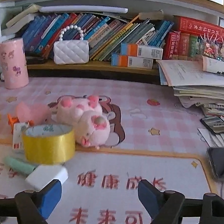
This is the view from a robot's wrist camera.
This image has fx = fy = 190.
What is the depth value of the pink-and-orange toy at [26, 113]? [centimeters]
33.9 centimetres from the camera.
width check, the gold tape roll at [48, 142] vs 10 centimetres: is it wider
No
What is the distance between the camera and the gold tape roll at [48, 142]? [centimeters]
Estimated at 26.1 centimetres.
